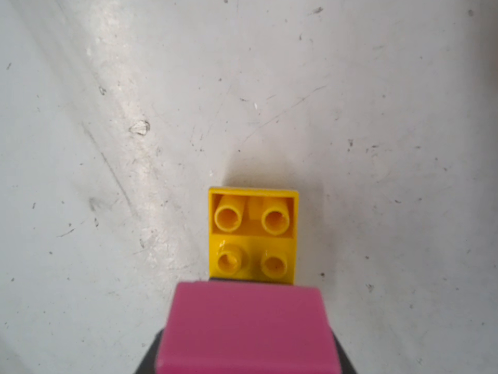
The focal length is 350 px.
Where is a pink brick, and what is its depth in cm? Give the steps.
Position in the image: (247, 360)
Edge pixels: (156, 370), (340, 370)
Apparent size = 340 - 156 = 184 px
Actual size ≈ 3.4 cm
Distance from the camera = focal length × actual size / apparent size = 350 × 3.4 / 184 = 6.5 cm
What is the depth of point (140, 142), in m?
0.139
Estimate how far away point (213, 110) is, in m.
0.133
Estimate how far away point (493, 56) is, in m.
0.119
